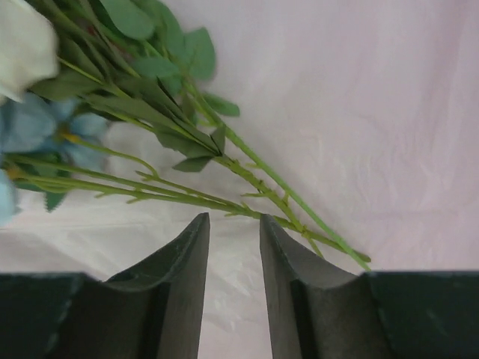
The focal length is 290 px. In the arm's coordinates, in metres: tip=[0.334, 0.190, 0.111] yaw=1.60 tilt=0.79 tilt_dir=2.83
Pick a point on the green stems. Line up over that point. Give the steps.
Green stems: at (247, 173)
Spot straight below the gripper: (199, 192)
Gap right in the picture ≈ 0.035 m
Gap up in the picture ≈ 0.014 m
Picture right, in the arm's axes = (cos(yaw), sin(yaw)) = (cos(1.60), sin(1.60)) = (-0.029, 1.000)
Picture up, in the arm's axes = (-sin(yaw), cos(yaw)) = (-1.000, -0.029)
Move = gap right * picture right + gap up * picture up = 0.035 * (-0.029, 1.000) + 0.014 * (-1.000, -0.029) = (-0.015, 0.035) m
Target = tip + move = (0.334, 0.190) + (-0.015, 0.035) = (0.319, 0.225) m
Distance to move = sqrt((-0.015)^2 + 0.035^2) = 0.038 m
Already lined up (within 0.02 m)? 0.038 >= 0.02, so no
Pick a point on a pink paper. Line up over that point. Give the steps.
Pink paper: at (390, 113)
Spot straight below the gripper: (199, 192)
Gap right in the picture ≈ 0.192 m
Gap up in the picture ≈ 0.066 m
Picture right, in the arm's axes = (cos(yaw), sin(yaw)) = (cos(1.60), sin(1.60)) = (-0.029, 1.000)
Picture up, in the arm's axes = (-sin(yaw), cos(yaw)) = (-1.000, -0.029)
Move = gap right * picture right + gap up * picture up = 0.192 * (-0.029, 1.000) + 0.066 * (-1.000, -0.029) = (-0.072, 0.190) m
Target = tip + move = (0.334, 0.190) + (-0.072, 0.190) = (0.262, 0.380) m
Distance to move = sqrt((-0.072)^2 + 0.190^2) = 0.203 m
Already lined up (within 0.02 m)? 0.203 >= 0.02, so no
